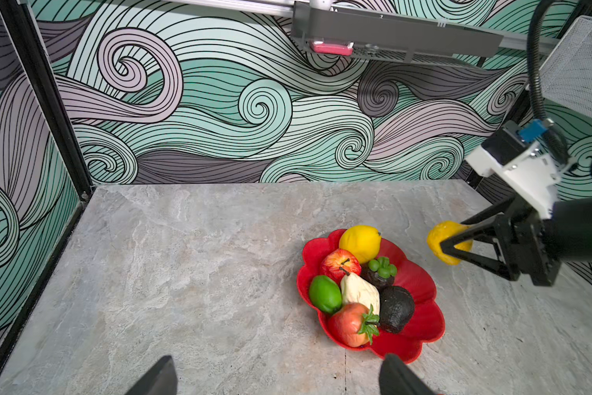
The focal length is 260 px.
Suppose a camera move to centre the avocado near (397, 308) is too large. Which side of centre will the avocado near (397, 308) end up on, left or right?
Left

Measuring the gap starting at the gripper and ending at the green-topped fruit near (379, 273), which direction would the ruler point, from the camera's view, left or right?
Right

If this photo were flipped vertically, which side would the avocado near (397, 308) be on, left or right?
Right

